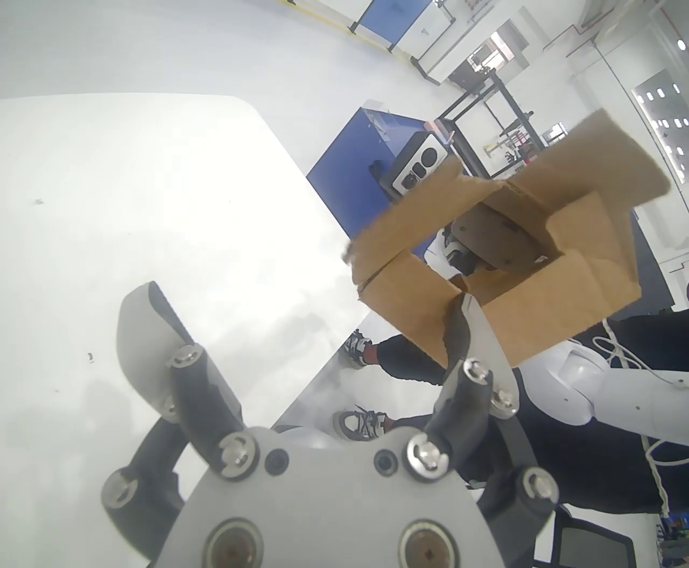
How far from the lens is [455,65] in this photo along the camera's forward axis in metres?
4.85

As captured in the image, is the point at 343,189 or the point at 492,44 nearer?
the point at 343,189

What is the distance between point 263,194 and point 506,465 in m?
0.55

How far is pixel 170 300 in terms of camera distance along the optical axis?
13.63 inches

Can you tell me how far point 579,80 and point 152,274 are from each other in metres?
7.56

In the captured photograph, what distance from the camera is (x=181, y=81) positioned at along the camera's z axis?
1.44 metres

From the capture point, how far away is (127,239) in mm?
343

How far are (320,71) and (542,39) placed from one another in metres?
5.26

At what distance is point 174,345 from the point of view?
7.6 cm

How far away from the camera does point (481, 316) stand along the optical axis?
0.377ft

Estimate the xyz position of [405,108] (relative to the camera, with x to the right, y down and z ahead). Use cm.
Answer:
(101.9, -253.4, 363.2)

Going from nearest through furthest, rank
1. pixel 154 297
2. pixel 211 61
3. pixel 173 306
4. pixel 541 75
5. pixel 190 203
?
pixel 154 297 → pixel 173 306 → pixel 190 203 → pixel 211 61 → pixel 541 75

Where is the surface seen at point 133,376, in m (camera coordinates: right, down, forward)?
(-0.057, 0.027, 0.071)

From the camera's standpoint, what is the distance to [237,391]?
351mm

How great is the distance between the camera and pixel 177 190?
417mm

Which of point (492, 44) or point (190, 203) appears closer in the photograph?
point (190, 203)

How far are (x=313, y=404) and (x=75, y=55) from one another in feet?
6.70

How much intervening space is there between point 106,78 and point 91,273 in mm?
1553

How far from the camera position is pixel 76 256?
299 millimetres

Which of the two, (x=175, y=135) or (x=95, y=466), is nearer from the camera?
(x=95, y=466)

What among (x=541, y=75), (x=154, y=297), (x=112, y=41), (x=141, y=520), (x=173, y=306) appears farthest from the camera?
(x=541, y=75)

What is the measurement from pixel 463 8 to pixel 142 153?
6.38 meters

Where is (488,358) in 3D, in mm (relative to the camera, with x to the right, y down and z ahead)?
(58, 28, 96)
